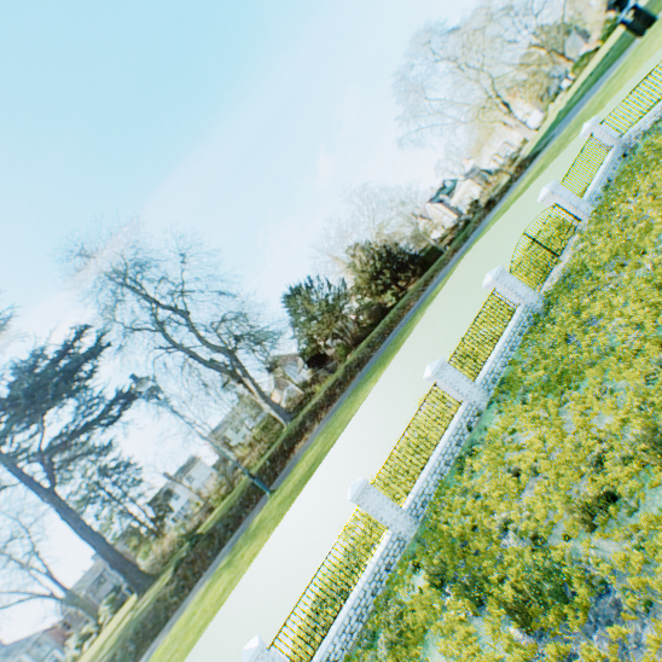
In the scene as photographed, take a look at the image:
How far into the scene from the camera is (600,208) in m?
17.7

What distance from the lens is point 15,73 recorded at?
1850 inches

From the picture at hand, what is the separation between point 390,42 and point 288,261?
33.5 meters

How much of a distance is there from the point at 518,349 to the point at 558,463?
7511 millimetres

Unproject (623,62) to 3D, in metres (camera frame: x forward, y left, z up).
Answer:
(48.13, -35.34, 32.41)

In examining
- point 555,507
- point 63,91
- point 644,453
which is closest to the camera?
point 644,453

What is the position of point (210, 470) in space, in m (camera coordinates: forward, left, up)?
(64.41, 20.34, -23.62)

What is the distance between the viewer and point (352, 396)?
68711 millimetres

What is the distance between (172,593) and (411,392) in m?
55.2

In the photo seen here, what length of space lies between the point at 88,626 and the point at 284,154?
74179 mm

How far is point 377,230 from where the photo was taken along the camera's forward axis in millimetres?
64428

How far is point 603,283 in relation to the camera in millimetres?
12496

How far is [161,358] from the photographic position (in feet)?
209

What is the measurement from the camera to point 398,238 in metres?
64.2

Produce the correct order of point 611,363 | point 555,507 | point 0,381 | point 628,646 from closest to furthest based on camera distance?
point 628,646
point 555,507
point 611,363
point 0,381

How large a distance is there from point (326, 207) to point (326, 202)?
29.2 inches

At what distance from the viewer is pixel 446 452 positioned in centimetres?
1381

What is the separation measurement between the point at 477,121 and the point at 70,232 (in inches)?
2384

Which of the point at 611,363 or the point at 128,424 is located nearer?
the point at 611,363

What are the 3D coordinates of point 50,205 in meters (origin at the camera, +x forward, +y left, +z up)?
(53.56, 39.20, 17.40)

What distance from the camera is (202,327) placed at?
65116 mm

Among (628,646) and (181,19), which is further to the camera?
(181,19)
